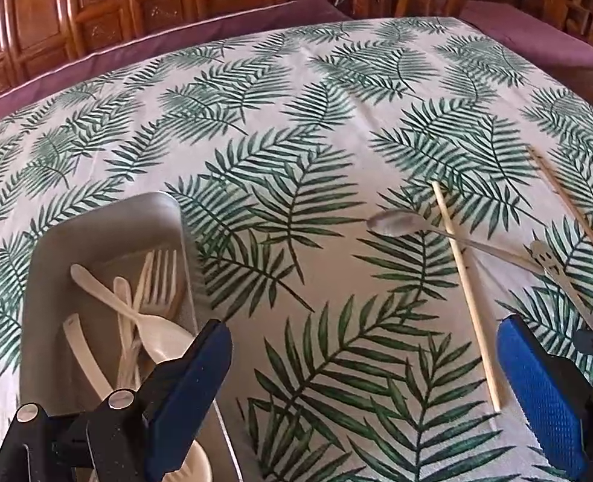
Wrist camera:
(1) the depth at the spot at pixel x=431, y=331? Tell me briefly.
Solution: Roughly 21.6 cm from the viewpoint.
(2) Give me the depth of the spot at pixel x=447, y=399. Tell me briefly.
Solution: It's 18.7 cm away.
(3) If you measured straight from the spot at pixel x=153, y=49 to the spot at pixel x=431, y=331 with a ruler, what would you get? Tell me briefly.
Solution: That's roughly 101.6 cm.
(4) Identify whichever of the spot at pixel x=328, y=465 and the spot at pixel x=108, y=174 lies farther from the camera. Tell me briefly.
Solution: The spot at pixel x=108, y=174 is more distant.
